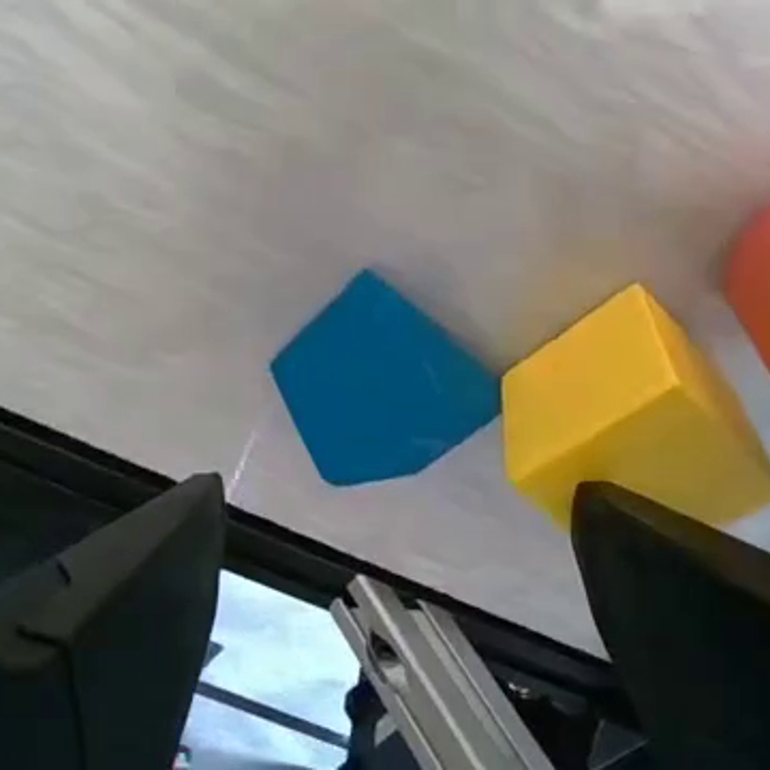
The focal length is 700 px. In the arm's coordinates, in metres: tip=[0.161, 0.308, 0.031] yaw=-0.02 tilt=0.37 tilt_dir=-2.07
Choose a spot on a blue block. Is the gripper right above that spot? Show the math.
Blue block: pixel (379, 383)
Spot straight below the gripper: (419, 450)
Error right in the image ≈ -0.008 m
Error up in the image ≈ 0.009 m
Image right, in the arm's axes = (cos(yaw), sin(yaw)) = (cos(-0.02), sin(-0.02)) = (1.000, -0.020)
Image up, in the arm's axes = (-sin(yaw), cos(yaw)) = (0.020, 1.000)
Move = error right * image right + error up * image up = -0.008 * (1.000, -0.020) + 0.009 * (0.020, 1.000) = (-0.008, 0.009) m
Goal = tip + move = (0.161, 0.308) + (-0.008, 0.009) = (0.153, 0.317) m
Length of the move = sqrt((-0.008)^2 + 0.009^2) = 0.012 m
Lined up (within 0.02 m)? 0.012 < 0.02, so yes
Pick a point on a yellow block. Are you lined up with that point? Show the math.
Yellow block: pixel (638, 409)
Spot straight below the gripper: (419, 450)
Error right in the image ≈ 0.029 m
Error up in the image ≈ 0.024 m
Image right, in the arm's axes = (cos(yaw), sin(yaw)) = (cos(-0.02), sin(-0.02)) = (1.000, -0.020)
Image up, in the arm's axes = (-sin(yaw), cos(yaw)) = (0.020, 1.000)
Move = error right * image right + error up * image up = 0.029 * (1.000, -0.020) + 0.024 * (0.020, 1.000) = (0.029, 0.023) m
Goal = tip + move = (0.161, 0.308) + (0.029, 0.023) = (0.190, 0.331) m
Length of the move = sqrt(0.029^2 + 0.023^2) = 0.037 m
Lined up (within 0.02 m)? 0.037 >= 0.02, so no
